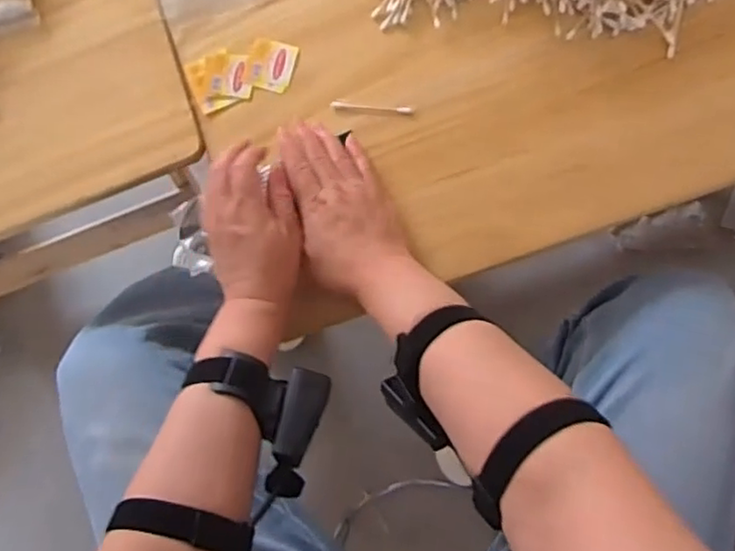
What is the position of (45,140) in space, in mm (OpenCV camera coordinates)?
(-314, -132, 625)

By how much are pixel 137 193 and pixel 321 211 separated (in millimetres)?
676

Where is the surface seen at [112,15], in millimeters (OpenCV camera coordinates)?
(-245, -249, 620)

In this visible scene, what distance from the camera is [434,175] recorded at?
1.883 feet

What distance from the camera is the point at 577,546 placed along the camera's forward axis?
0.321 m

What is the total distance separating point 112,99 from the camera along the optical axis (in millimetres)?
617

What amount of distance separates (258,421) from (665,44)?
0.457 metres

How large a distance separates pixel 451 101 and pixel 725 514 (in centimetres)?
41.1

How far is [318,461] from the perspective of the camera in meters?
1.040

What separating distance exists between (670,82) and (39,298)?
1.050 metres

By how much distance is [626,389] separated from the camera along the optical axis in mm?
540

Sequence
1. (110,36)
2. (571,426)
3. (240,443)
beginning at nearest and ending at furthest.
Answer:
(571,426) < (240,443) < (110,36)

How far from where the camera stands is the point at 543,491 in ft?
1.125

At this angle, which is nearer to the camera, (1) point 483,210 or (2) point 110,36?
(1) point 483,210

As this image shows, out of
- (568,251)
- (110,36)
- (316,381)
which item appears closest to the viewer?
(316,381)

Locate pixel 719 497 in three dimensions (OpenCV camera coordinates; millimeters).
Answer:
(280, 177, 519)

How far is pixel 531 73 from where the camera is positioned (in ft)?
1.879

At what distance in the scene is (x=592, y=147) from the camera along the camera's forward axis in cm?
56.0

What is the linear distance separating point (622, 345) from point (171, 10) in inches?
20.34

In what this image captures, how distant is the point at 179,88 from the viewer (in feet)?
2.016

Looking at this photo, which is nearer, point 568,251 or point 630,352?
point 630,352

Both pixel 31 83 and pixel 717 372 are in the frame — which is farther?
pixel 31 83

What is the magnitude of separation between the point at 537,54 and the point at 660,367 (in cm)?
28.5
